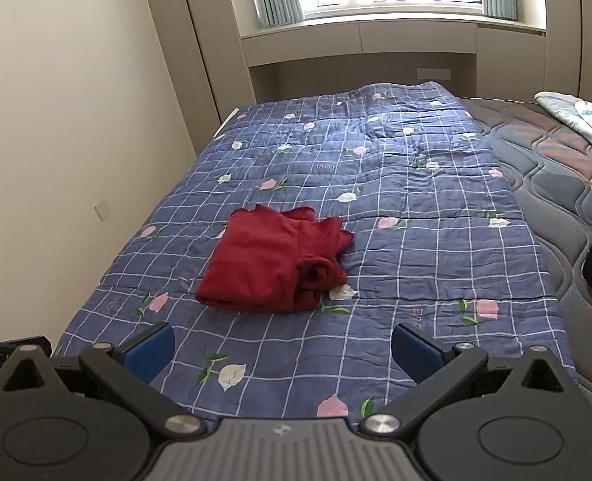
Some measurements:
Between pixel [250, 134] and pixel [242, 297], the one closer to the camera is pixel [242, 297].
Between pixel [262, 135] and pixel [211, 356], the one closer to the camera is pixel [211, 356].
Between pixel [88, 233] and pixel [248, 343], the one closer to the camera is pixel [248, 343].
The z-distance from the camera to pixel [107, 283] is 70.6 cm.
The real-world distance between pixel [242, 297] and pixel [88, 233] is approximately 127.9 cm.
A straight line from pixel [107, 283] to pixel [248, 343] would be 41.0 cm long.
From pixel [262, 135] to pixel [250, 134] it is 4.9 cm.
